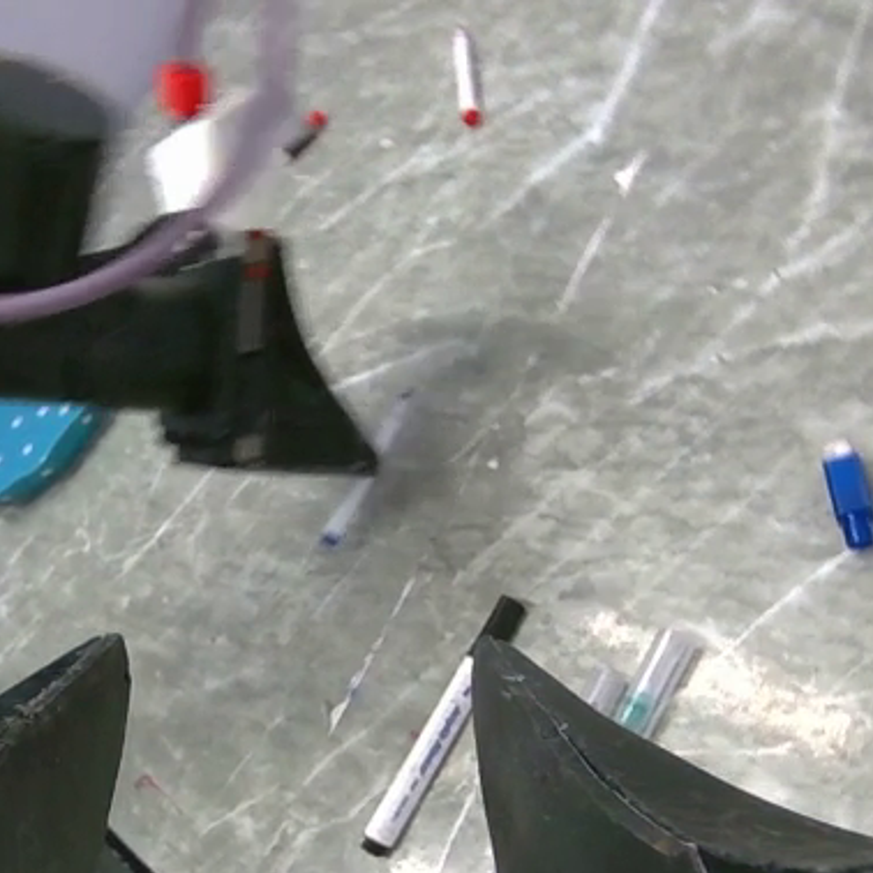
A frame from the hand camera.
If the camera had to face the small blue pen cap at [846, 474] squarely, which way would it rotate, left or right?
right
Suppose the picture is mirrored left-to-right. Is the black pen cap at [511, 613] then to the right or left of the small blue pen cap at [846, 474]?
right
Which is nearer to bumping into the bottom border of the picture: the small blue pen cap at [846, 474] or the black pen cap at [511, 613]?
the black pen cap
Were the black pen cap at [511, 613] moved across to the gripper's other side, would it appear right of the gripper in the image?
no
